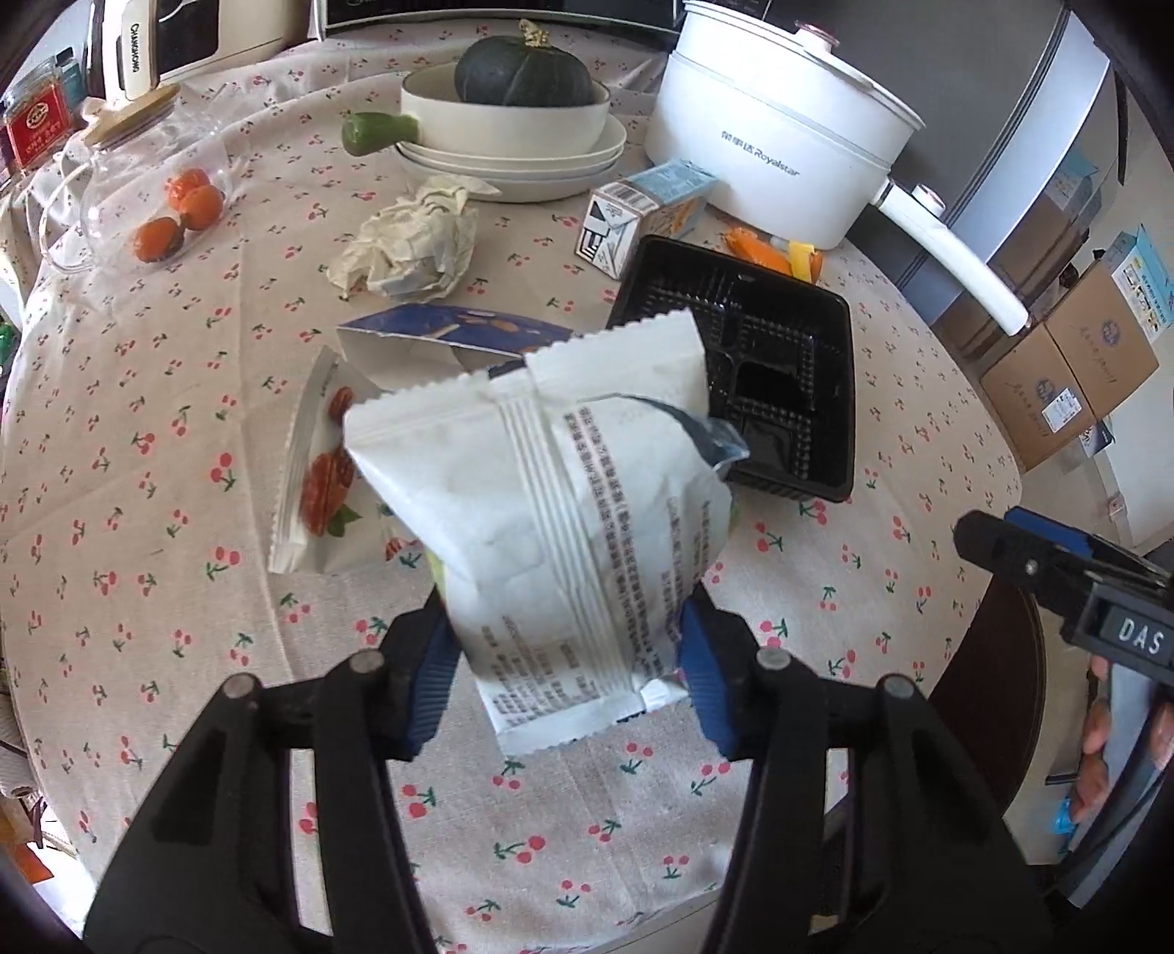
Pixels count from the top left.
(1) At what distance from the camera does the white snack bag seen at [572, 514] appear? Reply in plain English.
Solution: The camera's distance to the white snack bag seen at [572, 514] comes out to 8.3 centimetres.
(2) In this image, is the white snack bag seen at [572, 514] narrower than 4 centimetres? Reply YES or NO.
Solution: NO
